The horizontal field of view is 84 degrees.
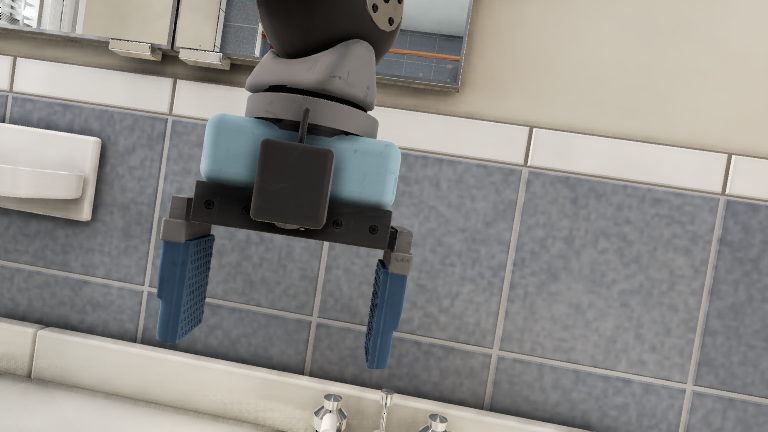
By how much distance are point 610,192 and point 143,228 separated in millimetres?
531

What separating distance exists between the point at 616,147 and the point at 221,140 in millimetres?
417

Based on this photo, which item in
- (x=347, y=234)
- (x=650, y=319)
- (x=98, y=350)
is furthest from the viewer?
(x=98, y=350)

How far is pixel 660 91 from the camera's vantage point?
0.46m

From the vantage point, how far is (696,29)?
0.46 meters

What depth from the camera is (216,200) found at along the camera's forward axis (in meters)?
0.20

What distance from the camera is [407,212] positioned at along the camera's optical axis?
0.48 metres

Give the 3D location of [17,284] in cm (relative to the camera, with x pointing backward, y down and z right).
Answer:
(-52.2, 8.3, -44.6)

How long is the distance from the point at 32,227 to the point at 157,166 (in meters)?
0.18

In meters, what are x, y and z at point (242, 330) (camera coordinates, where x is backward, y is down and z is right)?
(-0.498, 0.133, -0.164)

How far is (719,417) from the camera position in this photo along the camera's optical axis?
453mm

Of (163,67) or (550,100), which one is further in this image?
(163,67)

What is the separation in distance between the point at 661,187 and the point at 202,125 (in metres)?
0.51

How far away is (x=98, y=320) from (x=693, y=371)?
0.68 meters

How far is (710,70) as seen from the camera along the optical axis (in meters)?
0.46

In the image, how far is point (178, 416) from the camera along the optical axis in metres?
0.47

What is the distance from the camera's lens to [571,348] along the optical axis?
1.527 ft

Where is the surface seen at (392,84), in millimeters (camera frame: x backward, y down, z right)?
(-485, -149, 10)

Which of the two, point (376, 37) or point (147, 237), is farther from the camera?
point (147, 237)

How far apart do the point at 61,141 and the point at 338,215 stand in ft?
1.54

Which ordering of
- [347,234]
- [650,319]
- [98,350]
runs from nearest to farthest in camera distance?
1. [347,234]
2. [650,319]
3. [98,350]

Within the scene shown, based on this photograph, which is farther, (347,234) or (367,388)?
(367,388)

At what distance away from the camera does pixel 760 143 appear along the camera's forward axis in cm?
45.2
